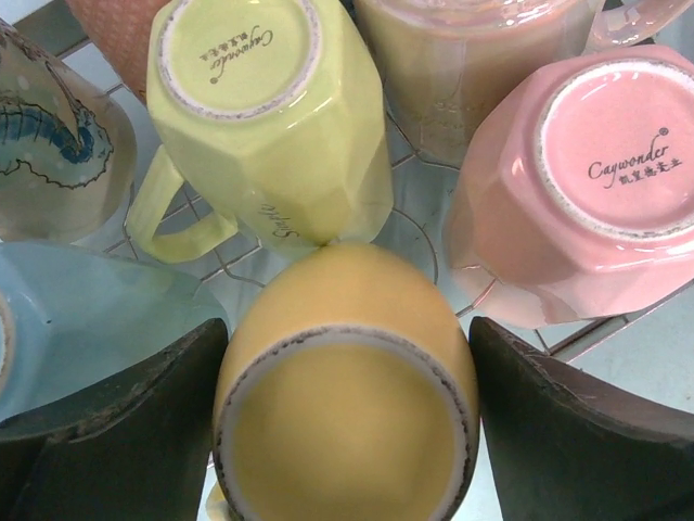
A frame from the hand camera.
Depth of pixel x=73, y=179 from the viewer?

210 millimeters.

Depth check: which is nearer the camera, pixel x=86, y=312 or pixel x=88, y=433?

Pixel x=88, y=433.

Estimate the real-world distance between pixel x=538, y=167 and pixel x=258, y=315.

77 millimeters.

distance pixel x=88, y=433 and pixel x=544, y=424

77 millimeters.

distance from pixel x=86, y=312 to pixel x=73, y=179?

99 millimeters.

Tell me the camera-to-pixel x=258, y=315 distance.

115 millimeters.

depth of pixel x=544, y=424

86 millimeters.

